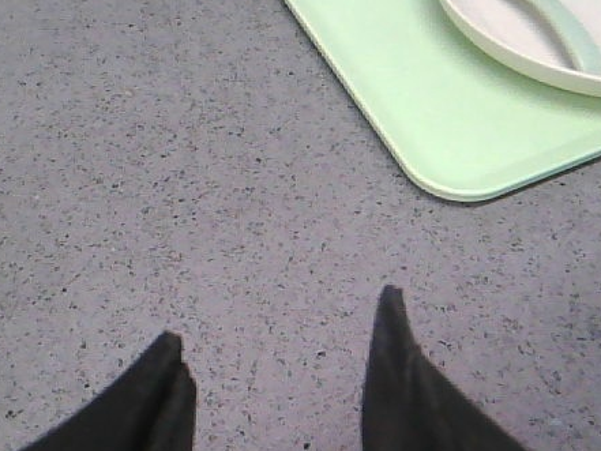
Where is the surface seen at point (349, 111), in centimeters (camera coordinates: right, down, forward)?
(2.9, -6.7, 39.0)

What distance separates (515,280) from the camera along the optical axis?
1.055 ft

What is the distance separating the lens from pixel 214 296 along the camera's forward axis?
0.319 metres

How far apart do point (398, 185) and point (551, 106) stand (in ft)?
0.346

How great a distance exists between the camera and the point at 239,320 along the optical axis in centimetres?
31.2

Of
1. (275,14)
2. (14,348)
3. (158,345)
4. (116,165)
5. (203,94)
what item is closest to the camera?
(158,345)

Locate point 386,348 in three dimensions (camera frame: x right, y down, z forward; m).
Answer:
(0.016, 0.022, 0.121)

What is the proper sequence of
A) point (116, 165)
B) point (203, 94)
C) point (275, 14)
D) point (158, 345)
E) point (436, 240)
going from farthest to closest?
1. point (275, 14)
2. point (203, 94)
3. point (116, 165)
4. point (436, 240)
5. point (158, 345)

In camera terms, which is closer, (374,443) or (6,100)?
(374,443)

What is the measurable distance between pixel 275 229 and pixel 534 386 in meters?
0.142

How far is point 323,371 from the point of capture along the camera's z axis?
11.66 inches

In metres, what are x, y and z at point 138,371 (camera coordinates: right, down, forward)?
(-0.025, 0.022, 0.101)

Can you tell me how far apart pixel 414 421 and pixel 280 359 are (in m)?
0.204

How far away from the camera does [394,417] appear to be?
111mm

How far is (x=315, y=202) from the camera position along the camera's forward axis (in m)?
0.351

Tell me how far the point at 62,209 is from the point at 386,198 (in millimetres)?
171

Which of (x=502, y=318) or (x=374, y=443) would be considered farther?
(x=502, y=318)

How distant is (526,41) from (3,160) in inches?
12.52

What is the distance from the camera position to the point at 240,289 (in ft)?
1.055

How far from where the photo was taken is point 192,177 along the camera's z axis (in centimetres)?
36.3

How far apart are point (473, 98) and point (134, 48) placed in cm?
21.3

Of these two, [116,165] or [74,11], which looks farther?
[74,11]

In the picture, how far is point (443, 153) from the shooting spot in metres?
0.367
